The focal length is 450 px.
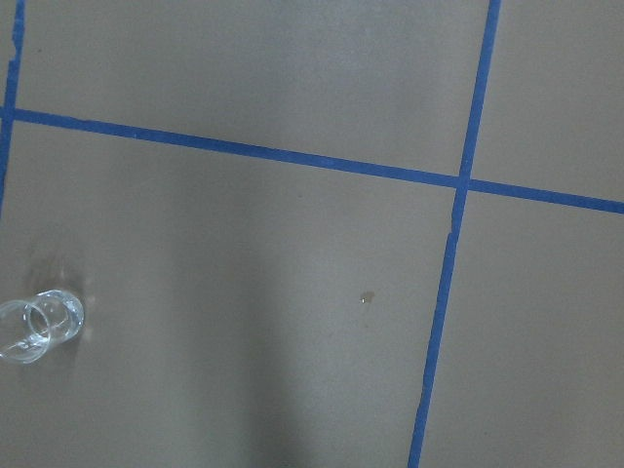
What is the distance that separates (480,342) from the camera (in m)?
0.405

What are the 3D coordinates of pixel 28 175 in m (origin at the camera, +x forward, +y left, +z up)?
(0.394, 0.249, 0.049)

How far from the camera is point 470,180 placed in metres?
0.396

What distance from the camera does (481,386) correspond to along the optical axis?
40.8 cm

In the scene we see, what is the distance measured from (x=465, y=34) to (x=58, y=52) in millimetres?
351

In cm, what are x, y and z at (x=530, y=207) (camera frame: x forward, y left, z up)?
(39.8, -19.2, 2.2)

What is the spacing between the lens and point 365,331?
15.91 inches

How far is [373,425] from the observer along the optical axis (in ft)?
1.341

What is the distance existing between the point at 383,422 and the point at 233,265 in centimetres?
19.7

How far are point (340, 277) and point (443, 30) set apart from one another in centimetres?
23.1

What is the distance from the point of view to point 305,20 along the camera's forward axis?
15.23 inches

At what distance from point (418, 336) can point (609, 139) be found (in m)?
0.241

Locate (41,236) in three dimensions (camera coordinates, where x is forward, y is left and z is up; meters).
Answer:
(0.397, 0.240, -0.004)

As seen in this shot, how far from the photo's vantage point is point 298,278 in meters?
0.401

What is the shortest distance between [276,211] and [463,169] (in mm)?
168

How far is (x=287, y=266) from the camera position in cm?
40.0

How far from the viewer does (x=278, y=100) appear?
1.283 feet

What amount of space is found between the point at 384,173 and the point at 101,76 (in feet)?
0.849
